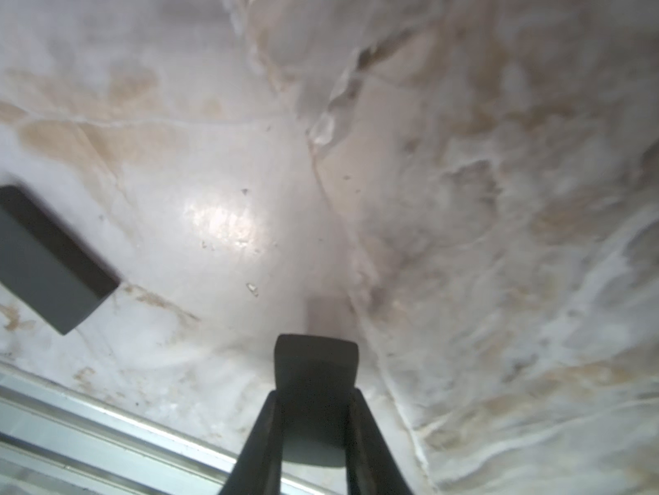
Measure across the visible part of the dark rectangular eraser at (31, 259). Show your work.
Actual size ≈ 2.5 cm
Edges: (7, 288), (59, 227)
Apparent size = √((59 - 7)² + (288 - 227)²) = 80 px
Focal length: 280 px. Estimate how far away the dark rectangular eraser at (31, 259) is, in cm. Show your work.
Depth = focal length · actual size / apparent size = 280 · 2.5 / 80 = 8.8 cm
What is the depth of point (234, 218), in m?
0.092
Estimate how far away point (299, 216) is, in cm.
9.1
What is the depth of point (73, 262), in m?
0.093
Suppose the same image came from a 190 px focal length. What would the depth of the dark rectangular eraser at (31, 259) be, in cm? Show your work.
Depth = focal length · actual size / apparent size = 190 · 2.5 / 80 = 5.9 cm
